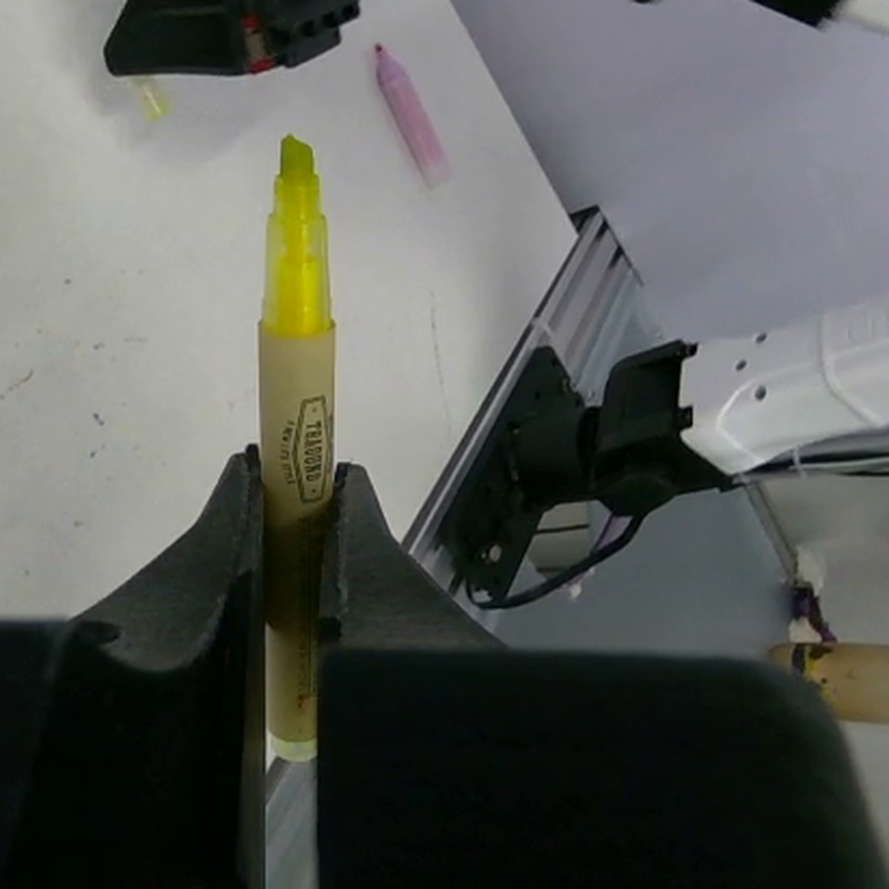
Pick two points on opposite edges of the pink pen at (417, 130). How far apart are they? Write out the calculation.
Real size ~ 10.4 cm
Edge pixels: (375, 45), (444, 182)
Apparent size = sqrt((444 - 375)**2 + (182 - 45)**2) = 153 px
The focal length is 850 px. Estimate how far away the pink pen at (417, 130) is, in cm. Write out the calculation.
Distance from the camera = focal length * real size / apparent size = 850 * 10.4 / 153 = 57.8 cm
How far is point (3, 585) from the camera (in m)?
0.335
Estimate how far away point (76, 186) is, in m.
0.392
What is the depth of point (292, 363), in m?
0.114
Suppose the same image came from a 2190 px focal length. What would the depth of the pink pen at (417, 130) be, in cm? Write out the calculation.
Distance from the camera = focal length * real size / apparent size = 2190 * 10.4 / 153 = 148.9 cm
